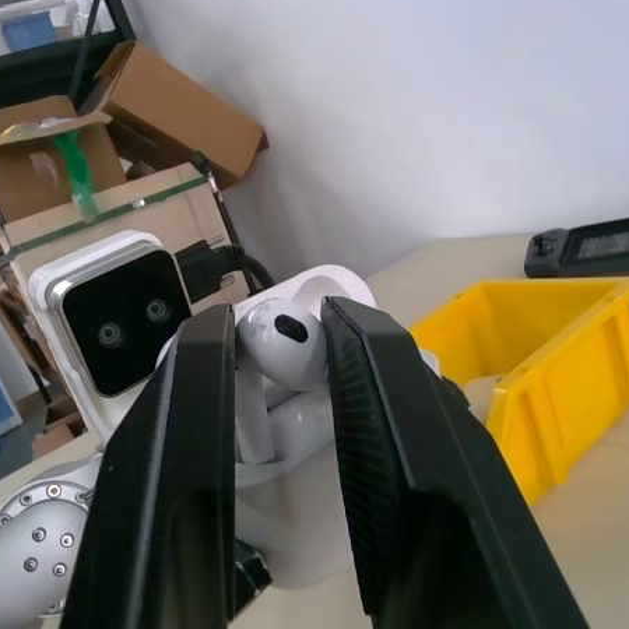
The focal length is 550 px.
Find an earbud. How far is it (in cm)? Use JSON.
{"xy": [280, 344], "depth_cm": 9.2}
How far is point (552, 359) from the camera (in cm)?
30.7
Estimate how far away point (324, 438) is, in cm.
10.4
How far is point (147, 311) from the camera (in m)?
0.192
